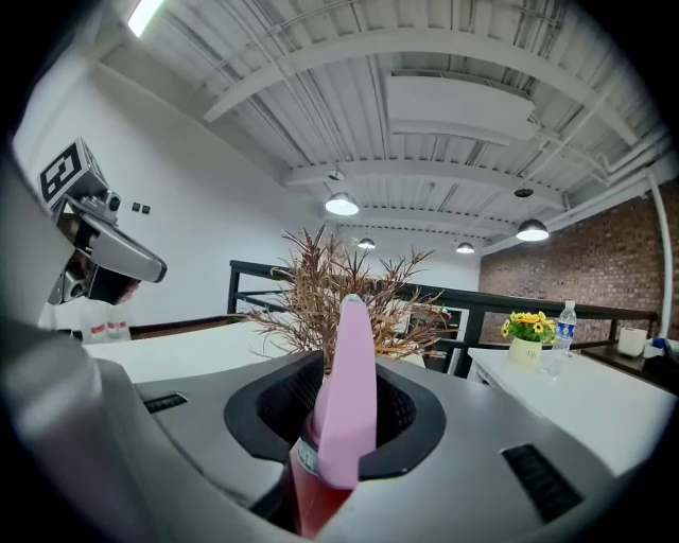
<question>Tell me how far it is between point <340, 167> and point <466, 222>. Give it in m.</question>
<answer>3.29 m</answer>
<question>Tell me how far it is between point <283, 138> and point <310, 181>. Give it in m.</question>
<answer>0.93 m</answer>
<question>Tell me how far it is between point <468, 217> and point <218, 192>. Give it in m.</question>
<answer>5.19 m</answer>
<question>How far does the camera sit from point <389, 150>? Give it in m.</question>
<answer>2.11 m</answer>
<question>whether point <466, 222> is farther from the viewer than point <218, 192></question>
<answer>Yes</answer>
